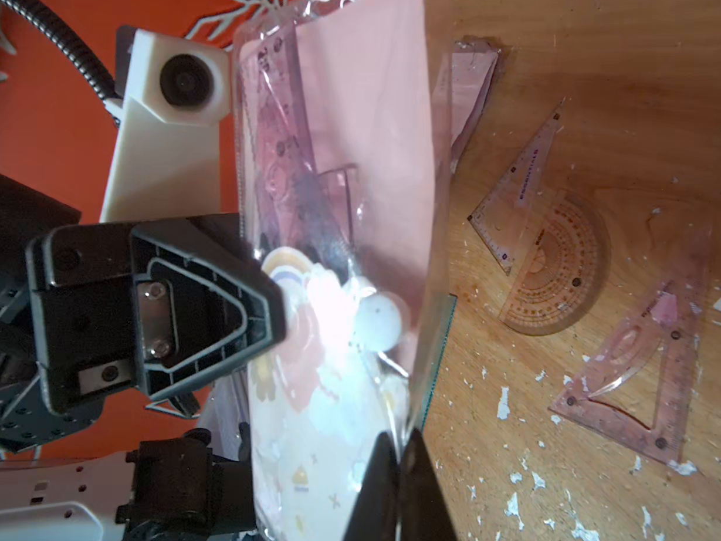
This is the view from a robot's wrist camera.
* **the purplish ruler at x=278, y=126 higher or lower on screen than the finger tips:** higher
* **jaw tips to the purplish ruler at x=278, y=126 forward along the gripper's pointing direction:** 0.063 metres
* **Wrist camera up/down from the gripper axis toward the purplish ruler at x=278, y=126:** up
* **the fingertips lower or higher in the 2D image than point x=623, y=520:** higher
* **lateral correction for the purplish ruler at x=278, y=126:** left
